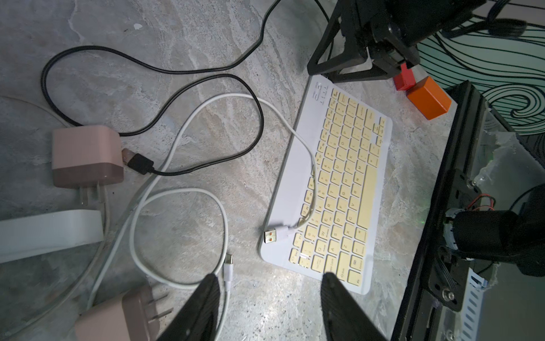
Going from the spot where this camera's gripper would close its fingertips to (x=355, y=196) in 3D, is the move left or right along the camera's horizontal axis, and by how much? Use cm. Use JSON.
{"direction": "right", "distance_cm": 11.6}

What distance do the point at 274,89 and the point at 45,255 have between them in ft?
0.90

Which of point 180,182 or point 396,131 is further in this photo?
point 396,131

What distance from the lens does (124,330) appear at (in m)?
0.15

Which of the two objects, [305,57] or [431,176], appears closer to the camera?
[305,57]

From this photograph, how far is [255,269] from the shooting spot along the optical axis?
205 millimetres

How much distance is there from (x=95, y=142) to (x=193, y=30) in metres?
0.17

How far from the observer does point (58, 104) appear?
18.3 cm

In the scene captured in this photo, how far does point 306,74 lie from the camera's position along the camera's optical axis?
27.5 centimetres

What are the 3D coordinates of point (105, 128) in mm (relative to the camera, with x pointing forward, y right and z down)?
(164, -141, -36)

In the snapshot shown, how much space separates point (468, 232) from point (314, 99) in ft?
0.90

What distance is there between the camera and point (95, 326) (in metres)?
0.14

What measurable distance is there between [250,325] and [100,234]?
16.0cm

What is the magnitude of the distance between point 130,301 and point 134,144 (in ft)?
0.44

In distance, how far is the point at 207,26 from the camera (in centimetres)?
24.3

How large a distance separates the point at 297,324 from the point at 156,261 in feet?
0.53

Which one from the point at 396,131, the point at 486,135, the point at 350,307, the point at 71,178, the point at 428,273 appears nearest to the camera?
the point at 350,307

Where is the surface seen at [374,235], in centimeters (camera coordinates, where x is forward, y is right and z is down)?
(25.6, 14.2, 7.7)

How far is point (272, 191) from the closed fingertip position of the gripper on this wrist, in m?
0.13

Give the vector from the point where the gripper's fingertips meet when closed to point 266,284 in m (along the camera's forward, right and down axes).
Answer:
(0.110, -0.002, 0.061)

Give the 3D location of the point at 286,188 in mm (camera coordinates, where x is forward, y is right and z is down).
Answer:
(229, 21, 17)

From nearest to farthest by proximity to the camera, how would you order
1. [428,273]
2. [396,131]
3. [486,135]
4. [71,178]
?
[71,178], [428,273], [396,131], [486,135]

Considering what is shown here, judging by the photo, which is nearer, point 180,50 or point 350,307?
point 350,307

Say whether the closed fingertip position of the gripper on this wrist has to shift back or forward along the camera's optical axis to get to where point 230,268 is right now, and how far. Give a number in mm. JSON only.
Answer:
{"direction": "forward", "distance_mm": 101}

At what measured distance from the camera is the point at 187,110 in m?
0.22

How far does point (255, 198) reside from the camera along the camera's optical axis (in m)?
0.22

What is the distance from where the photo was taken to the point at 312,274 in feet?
0.72
